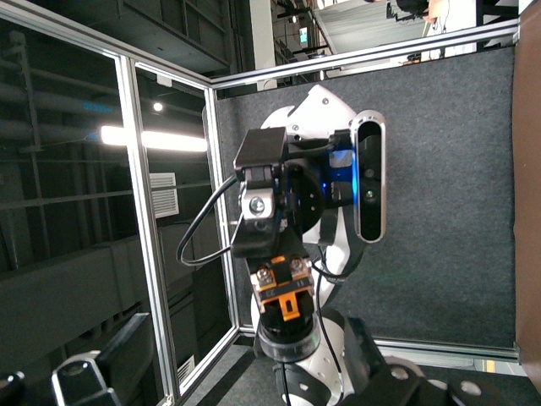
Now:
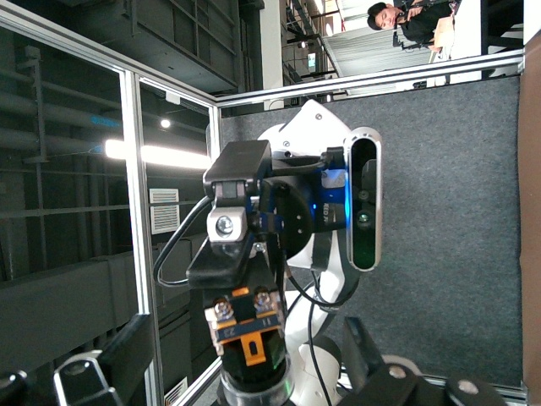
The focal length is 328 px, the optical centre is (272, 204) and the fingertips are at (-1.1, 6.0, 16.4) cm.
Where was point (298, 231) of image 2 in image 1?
[311, 208]
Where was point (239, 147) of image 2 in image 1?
[260, 135]
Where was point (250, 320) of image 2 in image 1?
[287, 283]
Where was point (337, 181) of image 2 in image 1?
[343, 161]
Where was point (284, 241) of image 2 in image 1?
[299, 218]
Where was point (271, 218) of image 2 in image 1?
[292, 197]
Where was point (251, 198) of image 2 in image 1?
[275, 180]
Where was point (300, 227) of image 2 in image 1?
[313, 205]
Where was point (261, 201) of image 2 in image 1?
[280, 183]
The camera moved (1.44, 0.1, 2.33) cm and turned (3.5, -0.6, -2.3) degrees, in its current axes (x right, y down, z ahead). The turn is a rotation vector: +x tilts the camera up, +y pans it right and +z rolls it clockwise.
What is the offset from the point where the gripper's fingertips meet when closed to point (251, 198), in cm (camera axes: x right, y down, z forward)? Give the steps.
In image 1: (275, 180)
Lens distortion: small
Corrected for the turn = (275, 180) rotated by (-3.5, 0.6, 2.3) degrees = (279, 200)
Shift in x = 279 − 251 = 28 px
Pixels from centre = 279 − 272 = 7 px
Depth = (focal length × move right − pixels from centre × move ahead) ÷ shift = (328 × 1.44 − 7 × 2.33) ÷ 28 = (472.32 − 16.31) ÷ 28 = 456.01 ÷ 28 = 16.3 cm
Right of the camera = (x − centre x) × depth ÷ focal length = (251 − 272) × 16.3 ÷ 328 = -1.0 cm
Down from the camera = (y − centre y) × depth ÷ focal length = (198 − 204) × 16.3 ÷ 328 = -0.3 cm
From the fingertips = (right, down, depth) − fingertips = (-1.0, -0.3, 16.3) − (-1.1, 6.0, 16.4) = (0.1, -6.3, -0.1) cm
Would the fingertips close on that exact spot? no
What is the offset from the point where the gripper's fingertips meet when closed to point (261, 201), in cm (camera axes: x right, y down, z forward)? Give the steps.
In image 1: (280, 183)
Lens distortion: small
Corrected for the turn = (280, 183) rotated by (-3.5, 0.6, 2.3) degrees = (284, 203)
Shift in x = 284 − 261 = 23 px
Pixels from centre = 284 − 272 = 12 px
Depth = (focal length × move right − pixels from centre × move ahead) ÷ shift = (328 × 1.44 − 12 × 2.33) ÷ 23 = (472.32 − 27.96) ÷ 23 = 444.36 ÷ 23 = 19.3 cm
Right of the camera = (x − centre x) × depth ÷ focal length = (261 − 272) × 19.3 ÷ 328 = -0.6 cm
Down from the camera = (y − centre y) × depth ÷ focal length = (201 − 204) × 19.3 ÷ 328 = -0.2 cm
From the fingertips = (right, down, depth) − fingertips = (-0.6, -0.2, 19.3) − (-1.1, 6.0, 16.4) = (0.5, -6.2, 2.9) cm
Would the fingertips close on that exact spot? no
